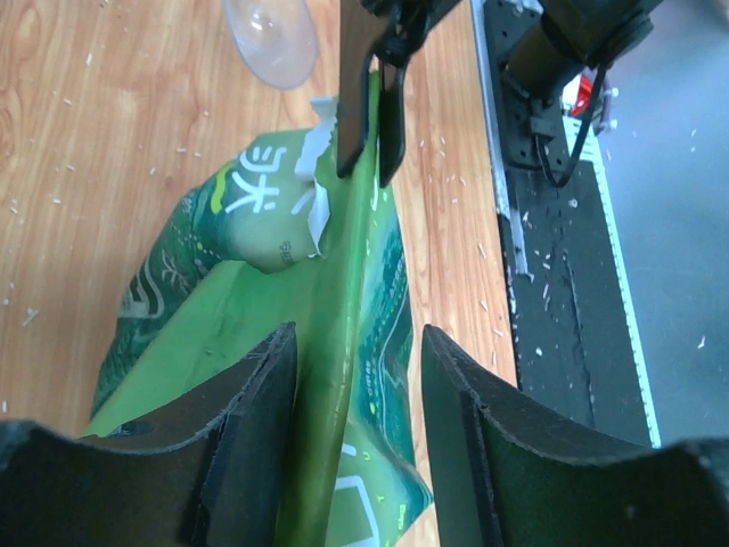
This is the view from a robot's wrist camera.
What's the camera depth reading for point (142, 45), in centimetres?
35.5 cm

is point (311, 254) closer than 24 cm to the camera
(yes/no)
yes

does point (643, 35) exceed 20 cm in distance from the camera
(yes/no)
yes

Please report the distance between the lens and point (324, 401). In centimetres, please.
12.4 cm

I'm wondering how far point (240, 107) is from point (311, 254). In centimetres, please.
23.1 cm

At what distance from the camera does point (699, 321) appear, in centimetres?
45.9 cm

